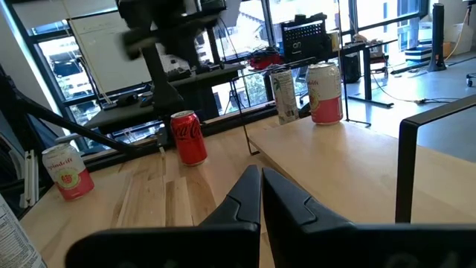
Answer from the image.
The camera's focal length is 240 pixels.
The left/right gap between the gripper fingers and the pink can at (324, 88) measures 15cm right.
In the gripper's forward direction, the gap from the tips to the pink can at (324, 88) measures 38cm.
